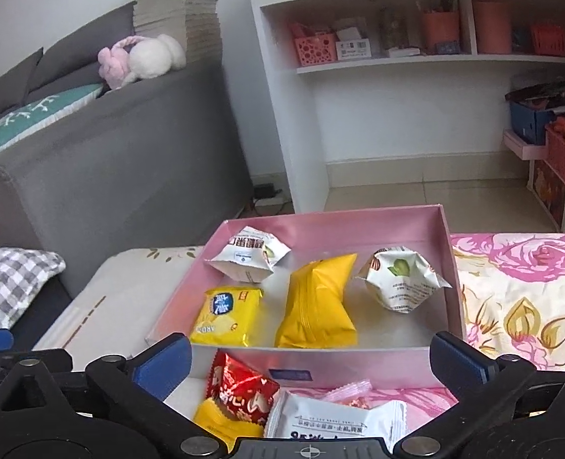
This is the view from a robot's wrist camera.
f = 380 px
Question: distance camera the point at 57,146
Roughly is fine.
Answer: 21 inches from the camera.

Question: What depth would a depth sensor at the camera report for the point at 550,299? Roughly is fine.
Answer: 11 inches, roughly.

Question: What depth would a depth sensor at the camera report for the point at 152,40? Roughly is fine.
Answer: About 32 inches.

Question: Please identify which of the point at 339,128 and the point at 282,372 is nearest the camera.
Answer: The point at 282,372 is closest.

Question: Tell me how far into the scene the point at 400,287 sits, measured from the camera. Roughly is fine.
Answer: Around 12 inches.

